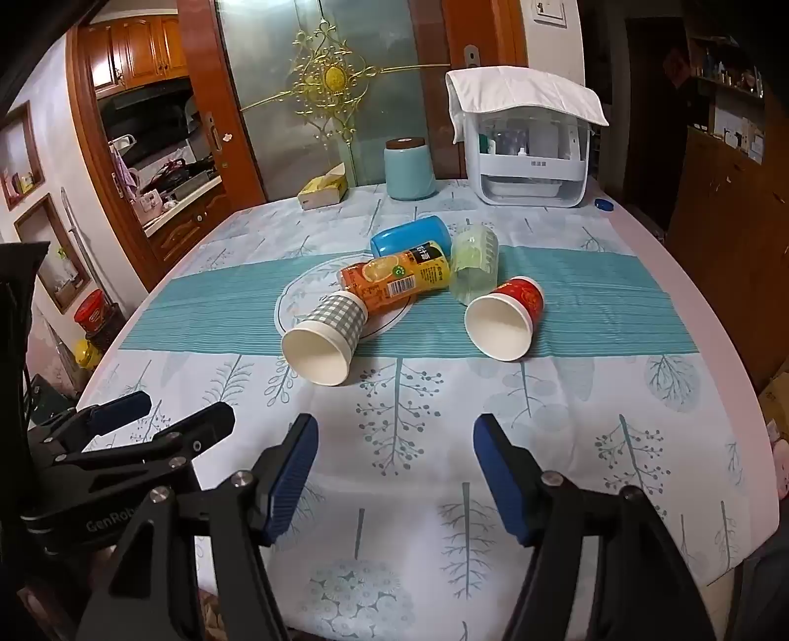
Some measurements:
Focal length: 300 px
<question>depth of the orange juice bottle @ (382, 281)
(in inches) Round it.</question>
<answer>13in</answer>
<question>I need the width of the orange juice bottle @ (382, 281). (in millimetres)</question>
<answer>53mm</answer>
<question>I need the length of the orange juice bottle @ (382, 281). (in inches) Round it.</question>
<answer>5in</answer>
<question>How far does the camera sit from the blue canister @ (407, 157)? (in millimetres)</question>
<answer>543mm</answer>
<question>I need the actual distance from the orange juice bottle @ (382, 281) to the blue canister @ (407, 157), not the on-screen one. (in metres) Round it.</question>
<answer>0.38m</answer>
